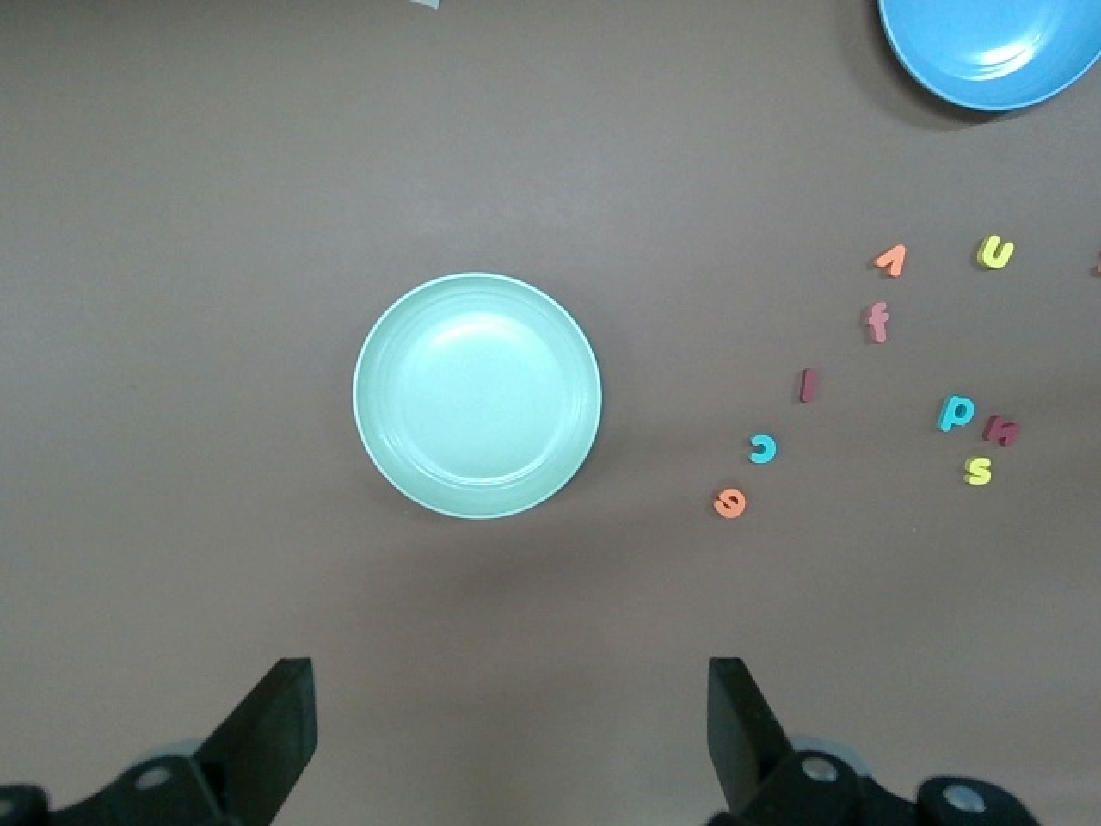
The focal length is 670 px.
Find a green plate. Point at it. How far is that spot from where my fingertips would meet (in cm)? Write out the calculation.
Where the fingertips would meet: at (514, 672), depth: about 16.4 cm
Green plate: at (475, 386), depth: about 54.8 cm
Forward = object depth - fingertip depth = 54.8 - 16.4 = 38.4 cm
Right of the fingertips: about -5.5 cm
Down from the fingertips: about -9.0 cm
Straight-line distance = sqrt(forward^2 + right^2 + down^2) = sqrt(38.4^2 + (-5.5)^2 + (-9.0)^2) = 39.8 cm
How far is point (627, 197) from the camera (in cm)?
53.7
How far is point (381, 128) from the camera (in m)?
0.520
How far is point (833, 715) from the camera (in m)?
0.615
